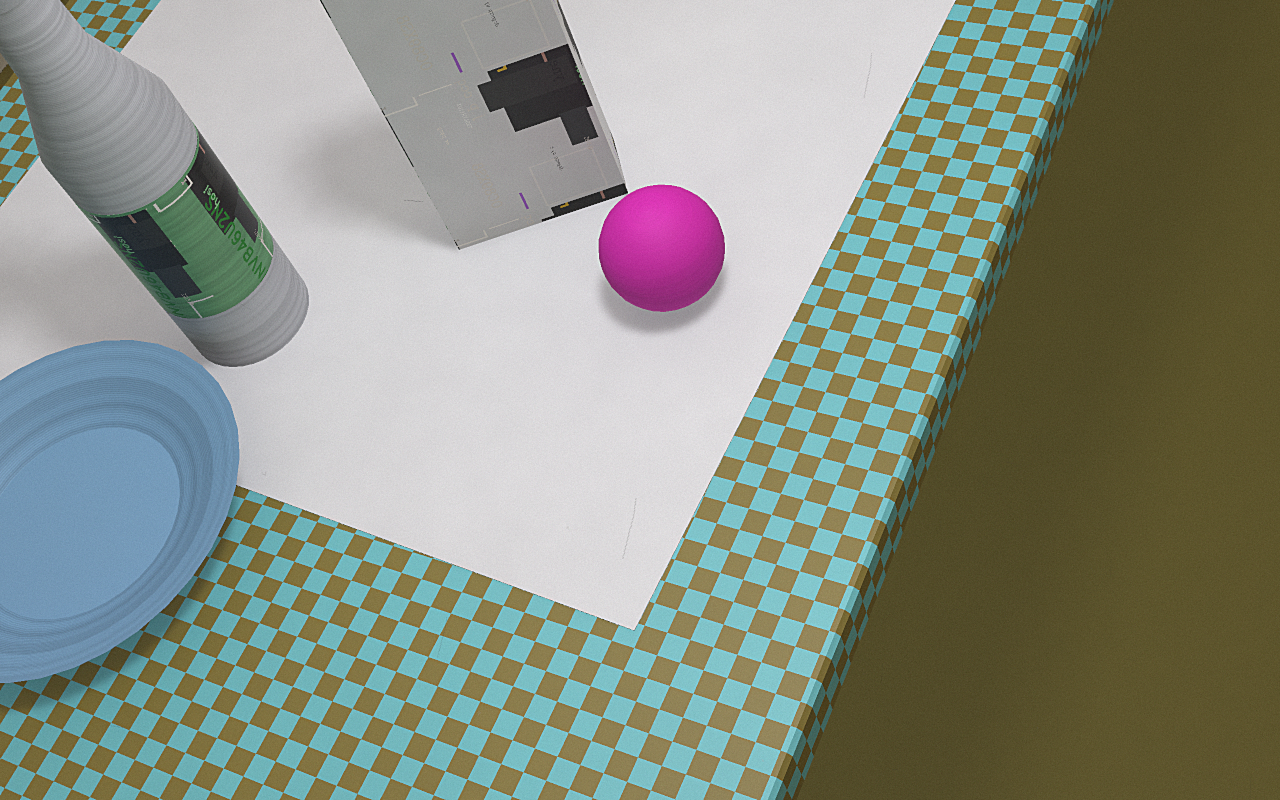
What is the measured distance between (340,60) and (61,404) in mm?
237

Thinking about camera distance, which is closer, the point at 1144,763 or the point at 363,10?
the point at 363,10

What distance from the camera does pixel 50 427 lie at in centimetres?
78.1

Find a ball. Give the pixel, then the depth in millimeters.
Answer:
[661,248], 692 millimeters

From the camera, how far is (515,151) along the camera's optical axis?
74.2 centimetres

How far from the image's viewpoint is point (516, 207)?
771mm

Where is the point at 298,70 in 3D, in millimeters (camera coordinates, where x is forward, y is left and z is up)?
(886, 182, 176)

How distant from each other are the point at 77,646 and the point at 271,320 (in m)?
0.170

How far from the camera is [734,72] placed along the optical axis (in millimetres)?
804

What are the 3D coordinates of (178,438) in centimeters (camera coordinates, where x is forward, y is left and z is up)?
(75.7, 21.1, -1.8)

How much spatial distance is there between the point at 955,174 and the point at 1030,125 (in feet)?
0.135

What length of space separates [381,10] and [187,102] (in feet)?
0.886

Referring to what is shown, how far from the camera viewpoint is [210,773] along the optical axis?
2.192 ft

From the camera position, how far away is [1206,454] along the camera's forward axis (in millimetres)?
1514

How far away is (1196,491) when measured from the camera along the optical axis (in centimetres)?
149.7

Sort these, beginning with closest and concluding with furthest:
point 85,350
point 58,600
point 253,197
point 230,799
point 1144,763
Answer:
point 230,799
point 58,600
point 85,350
point 253,197
point 1144,763

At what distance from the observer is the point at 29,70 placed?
0.640 metres

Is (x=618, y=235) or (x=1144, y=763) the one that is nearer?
(x=618, y=235)
